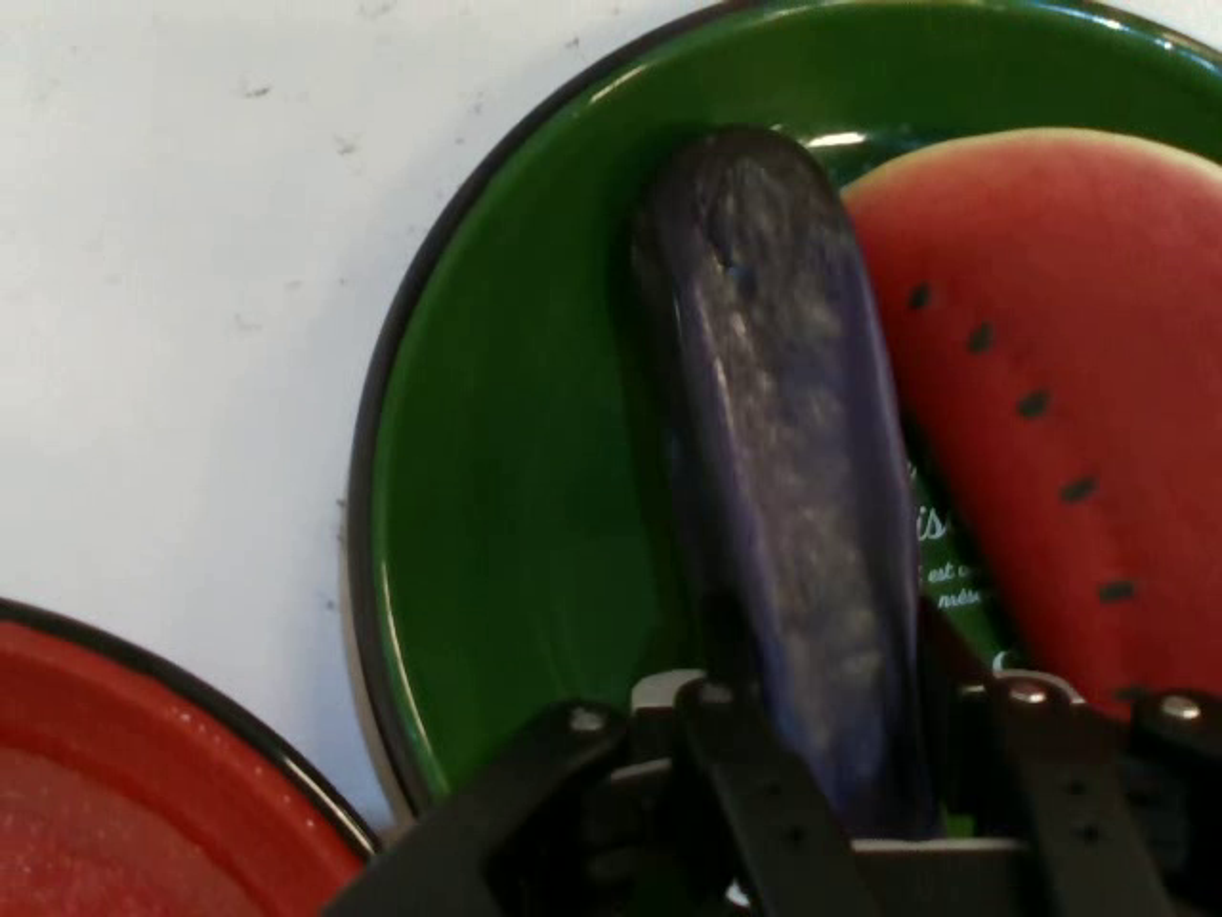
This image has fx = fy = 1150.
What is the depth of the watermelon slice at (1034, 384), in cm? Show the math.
Real size ≈ 9.9 cm
Edge pixels: (1034, 132), (1034, 654)
Size in pixels = 654 − 132 = 522 px
Distance from the camera = focal length × real size ÷ size in pixels = 1150 × 9.9 ÷ 522 = 21.8 cm
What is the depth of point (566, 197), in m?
0.24
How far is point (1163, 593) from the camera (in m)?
0.21
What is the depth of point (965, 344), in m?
0.22
